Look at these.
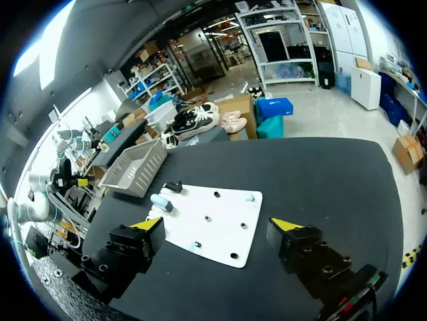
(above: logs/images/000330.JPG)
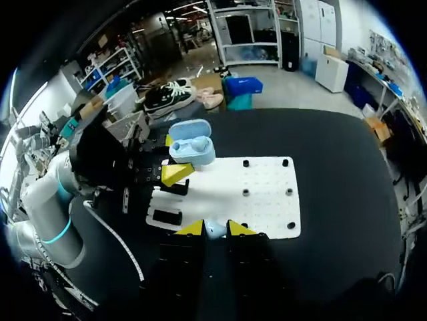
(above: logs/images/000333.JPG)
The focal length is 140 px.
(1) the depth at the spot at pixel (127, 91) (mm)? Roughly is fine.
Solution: 1299 millimeters
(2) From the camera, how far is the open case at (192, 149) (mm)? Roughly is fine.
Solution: 147 millimeters
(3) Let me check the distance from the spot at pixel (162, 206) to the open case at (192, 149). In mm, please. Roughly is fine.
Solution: 179 millimeters
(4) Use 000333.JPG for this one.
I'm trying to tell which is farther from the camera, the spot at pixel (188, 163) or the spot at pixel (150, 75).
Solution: the spot at pixel (150, 75)
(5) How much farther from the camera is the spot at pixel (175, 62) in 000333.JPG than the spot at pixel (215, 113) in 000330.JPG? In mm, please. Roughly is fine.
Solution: 3022 millimeters
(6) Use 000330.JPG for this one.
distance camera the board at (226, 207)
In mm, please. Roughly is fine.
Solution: 291 millimeters
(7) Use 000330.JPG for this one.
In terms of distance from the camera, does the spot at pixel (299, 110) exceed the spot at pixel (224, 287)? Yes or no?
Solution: yes
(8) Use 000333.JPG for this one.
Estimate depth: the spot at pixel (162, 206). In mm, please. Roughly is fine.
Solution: 268 millimeters
